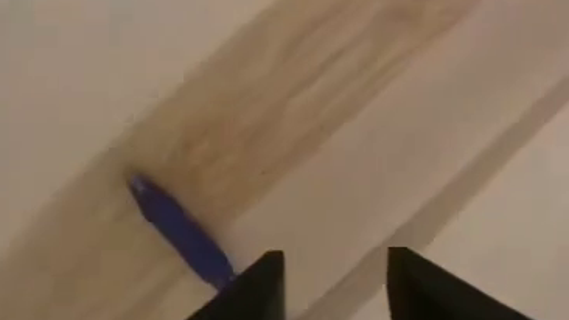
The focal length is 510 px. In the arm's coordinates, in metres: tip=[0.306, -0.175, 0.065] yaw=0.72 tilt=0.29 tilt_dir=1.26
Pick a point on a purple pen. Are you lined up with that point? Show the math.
Purple pen: at (187, 236)
Spot straight below the gripper: (270, 201)
Gap right in the picture ≈ -0.028 m
Gap up in the picture ≈ -0.009 m
Picture right, in the arm's axes = (cos(yaw), sin(yaw)) = (cos(0.72), sin(0.72)) = (0.752, 0.659)
Picture up, in the arm's axes = (-sin(yaw), cos(yaw)) = (-0.659, 0.752)
Move = gap right · picture right + gap up · picture up = -0.028 · (0.752, 0.659) + (-0.009) · (-0.659, 0.752) = (-0.015, -0.025) m
New position = tip + move = (0.306, -0.175) + (-0.015, -0.025) = (0.291, -0.200) m
Distance to move = √((-0.015)² + (-0.025)²) = 0.029 m
Lined up (within 0.02 m)? 0.029 ≥ 0.02, so no
